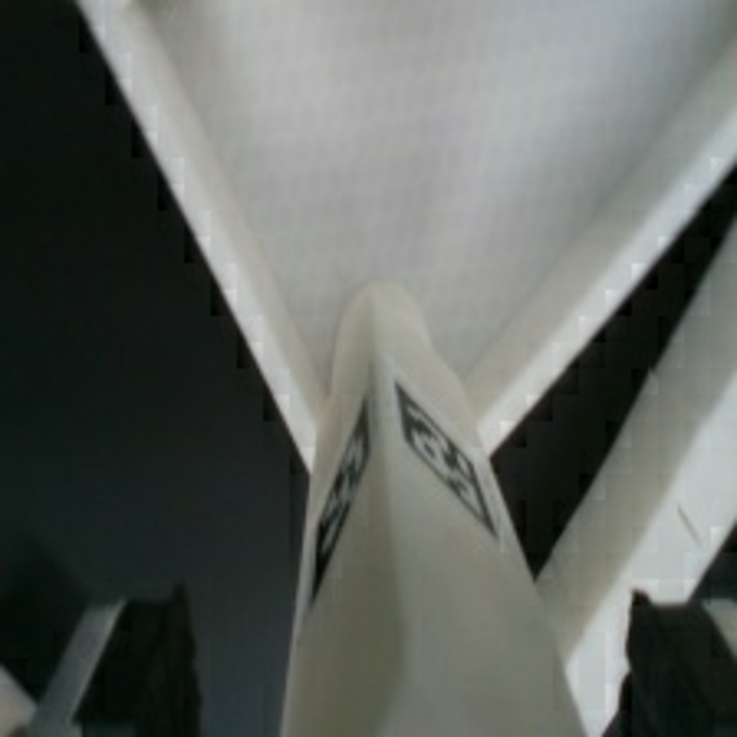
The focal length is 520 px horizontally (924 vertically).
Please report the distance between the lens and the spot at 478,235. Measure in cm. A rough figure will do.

17

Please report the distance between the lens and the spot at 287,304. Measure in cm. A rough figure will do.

18

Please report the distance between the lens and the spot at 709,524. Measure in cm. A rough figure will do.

16

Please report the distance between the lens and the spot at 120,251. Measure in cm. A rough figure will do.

17

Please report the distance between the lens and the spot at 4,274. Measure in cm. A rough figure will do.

17

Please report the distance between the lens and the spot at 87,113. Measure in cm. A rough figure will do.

17

